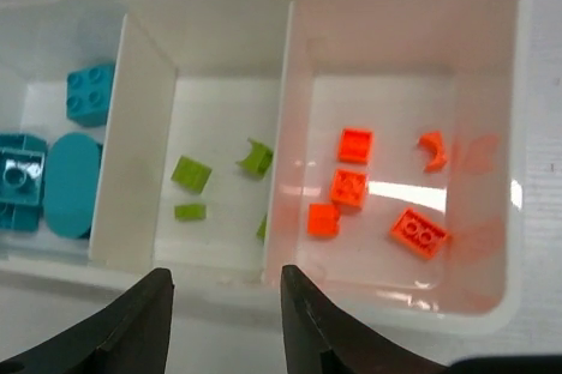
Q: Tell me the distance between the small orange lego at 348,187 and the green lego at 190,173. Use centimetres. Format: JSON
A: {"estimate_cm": 8.9}
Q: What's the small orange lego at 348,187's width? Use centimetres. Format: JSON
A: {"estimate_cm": 1.7}
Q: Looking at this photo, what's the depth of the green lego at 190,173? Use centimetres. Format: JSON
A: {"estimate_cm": 27.0}
